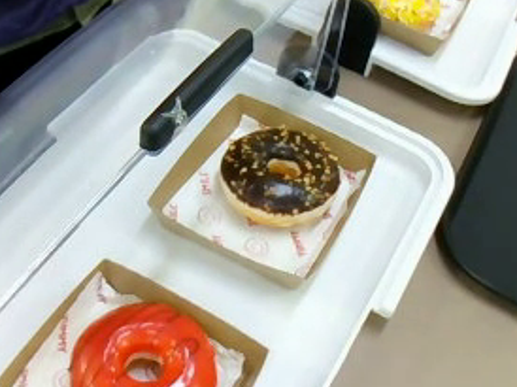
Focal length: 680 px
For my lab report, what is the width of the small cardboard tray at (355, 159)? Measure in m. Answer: Approximately 0.135 m
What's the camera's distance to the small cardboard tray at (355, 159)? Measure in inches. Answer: Approximately 21.9 in
